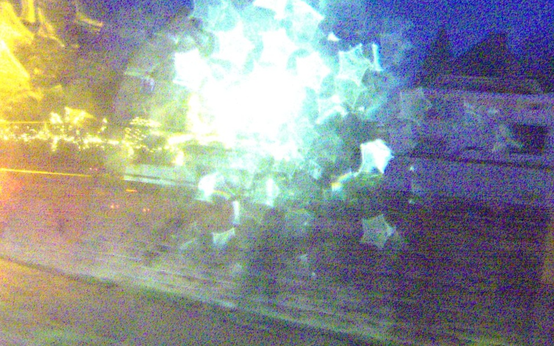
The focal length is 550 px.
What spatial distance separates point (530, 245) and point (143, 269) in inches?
251

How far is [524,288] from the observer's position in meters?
8.03

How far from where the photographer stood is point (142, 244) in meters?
9.73

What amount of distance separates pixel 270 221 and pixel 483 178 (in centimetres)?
436

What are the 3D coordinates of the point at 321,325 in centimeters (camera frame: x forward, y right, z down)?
(865, 73, 236)

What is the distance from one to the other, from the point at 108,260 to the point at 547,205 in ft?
26.8

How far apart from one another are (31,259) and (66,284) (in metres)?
1.59

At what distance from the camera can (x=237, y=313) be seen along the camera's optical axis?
8.52m

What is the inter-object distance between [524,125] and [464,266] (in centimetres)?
364

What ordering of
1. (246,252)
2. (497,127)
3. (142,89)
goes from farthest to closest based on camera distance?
(142,89), (497,127), (246,252)

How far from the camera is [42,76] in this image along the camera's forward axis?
45169 mm

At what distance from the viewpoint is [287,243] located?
29.8ft

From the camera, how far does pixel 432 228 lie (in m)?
8.55

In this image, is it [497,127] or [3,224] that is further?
[3,224]

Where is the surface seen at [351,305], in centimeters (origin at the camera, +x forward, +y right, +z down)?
(863, 120, 204)

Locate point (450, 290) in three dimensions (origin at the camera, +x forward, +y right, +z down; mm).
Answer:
(8302, 2685, 1741)

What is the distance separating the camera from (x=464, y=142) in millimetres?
10831

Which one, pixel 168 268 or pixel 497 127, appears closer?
pixel 168 268

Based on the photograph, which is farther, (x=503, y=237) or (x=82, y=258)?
(x=82, y=258)

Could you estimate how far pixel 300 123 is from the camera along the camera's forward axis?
9.60 m

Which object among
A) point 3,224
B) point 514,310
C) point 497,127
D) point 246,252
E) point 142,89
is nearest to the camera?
point 514,310

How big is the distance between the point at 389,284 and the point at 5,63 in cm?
4575

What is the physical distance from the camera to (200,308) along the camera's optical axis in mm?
8901
